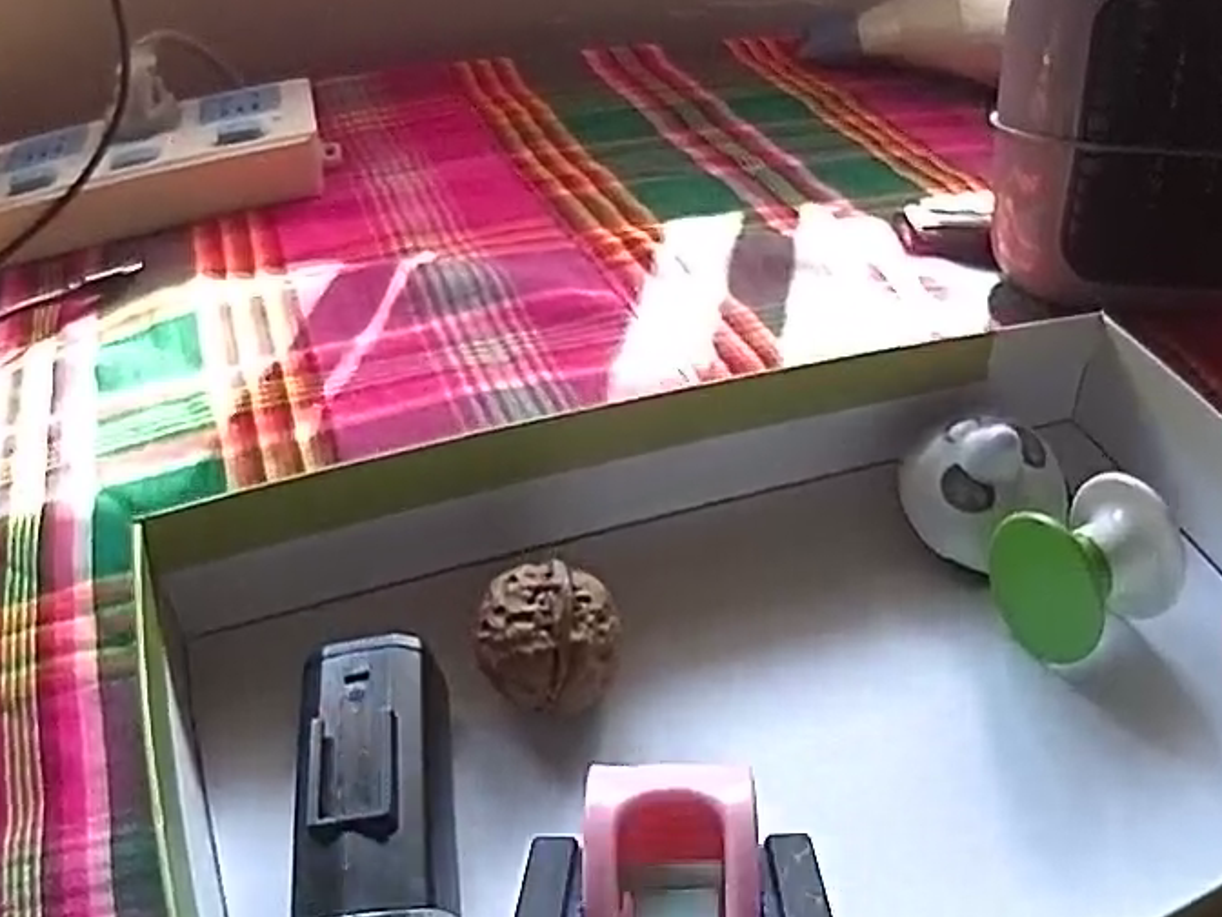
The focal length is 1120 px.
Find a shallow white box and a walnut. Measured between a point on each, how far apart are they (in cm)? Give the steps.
Shallow white box: at (1197, 424), depth ≈ 24.9 cm
Walnut: at (551, 634), depth ≈ 20.4 cm
Offset across the image ≈ 15.7 cm
Depth offset = 24.9 - 20.4 = 4.5 cm
Total distance = √(offset across the image² + depth offset²) = √(15.7² + 4.5²) = 16.3 cm
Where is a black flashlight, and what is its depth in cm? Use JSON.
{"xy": [373, 806], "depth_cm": 17.4}
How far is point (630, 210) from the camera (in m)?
0.380
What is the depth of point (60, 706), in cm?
21.2
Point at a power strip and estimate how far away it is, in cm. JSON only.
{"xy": [26, 191], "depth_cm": 34.3}
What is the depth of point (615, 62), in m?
0.500
